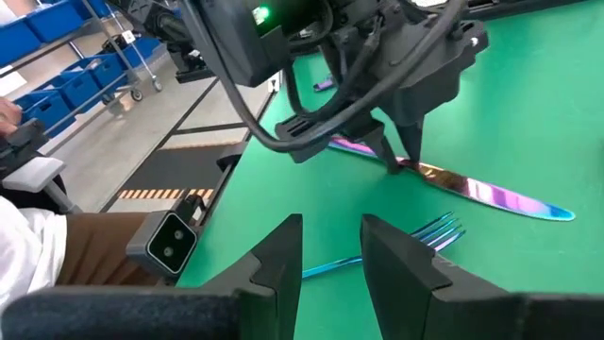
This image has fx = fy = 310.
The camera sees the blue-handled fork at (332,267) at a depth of 9 inches.
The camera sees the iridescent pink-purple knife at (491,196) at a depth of 10 inches.
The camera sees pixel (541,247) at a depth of 8 inches.
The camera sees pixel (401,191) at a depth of 11 inches.
